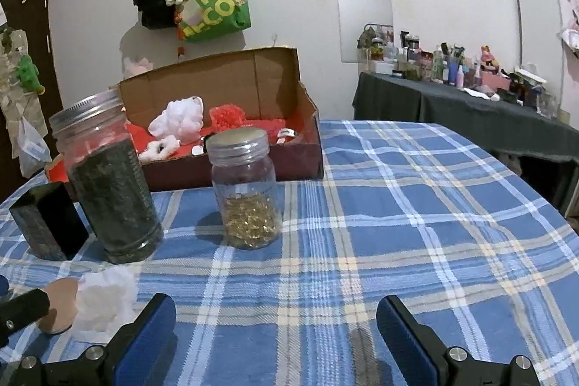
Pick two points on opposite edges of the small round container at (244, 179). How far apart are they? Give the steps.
True size: about 4.1 cm
Edge pixels: (215, 194), (275, 182)
Size in pixels = sqrt((275 - 215)^2 + (194 - 182)^2) = 61 px
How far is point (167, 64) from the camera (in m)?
1.142
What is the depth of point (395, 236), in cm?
18.1
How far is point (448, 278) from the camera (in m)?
0.142
